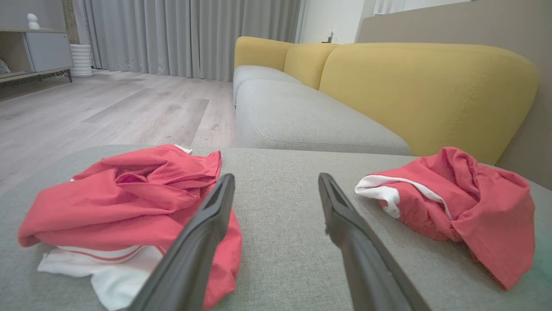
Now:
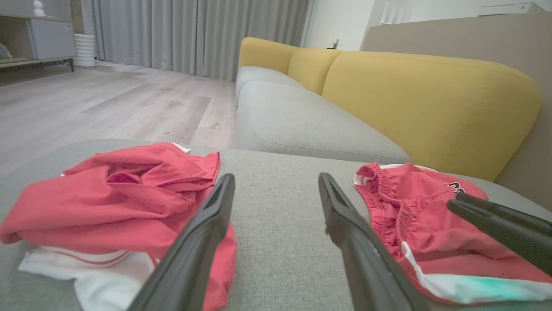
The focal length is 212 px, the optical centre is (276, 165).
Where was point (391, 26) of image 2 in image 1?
[385, 16]
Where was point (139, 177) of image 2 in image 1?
[146, 177]
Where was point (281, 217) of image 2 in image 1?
[284, 209]
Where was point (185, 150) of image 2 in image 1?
[187, 151]
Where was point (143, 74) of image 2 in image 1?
[141, 80]
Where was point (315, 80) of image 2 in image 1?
[311, 75]
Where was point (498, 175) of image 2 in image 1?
[499, 158]
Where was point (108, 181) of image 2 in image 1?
[116, 182]
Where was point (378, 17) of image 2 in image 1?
[371, 8]
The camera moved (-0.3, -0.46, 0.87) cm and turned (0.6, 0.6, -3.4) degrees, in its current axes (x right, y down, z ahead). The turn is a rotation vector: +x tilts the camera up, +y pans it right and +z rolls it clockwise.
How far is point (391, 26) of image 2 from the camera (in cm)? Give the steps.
In image 1: (385, 16)
Lens distortion: small
Corrected for the turn = (385, 16) rotated by (-0.6, -0.6, 3.4) degrees = (390, 27)
Shift in x = 390 - 391 = -1 px, too small to triangulate
Depth by eye: about 138.9 cm
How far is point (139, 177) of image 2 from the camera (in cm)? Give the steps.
In image 1: (146, 177)
Lens distortion: small
Corrected for the turn = (146, 177) rotated by (-0.6, -0.6, 3.4) degrees = (142, 171)
Shift in y = 171 - 177 = -6 px, too small to triangulate
Depth by eye: about 18.7 cm
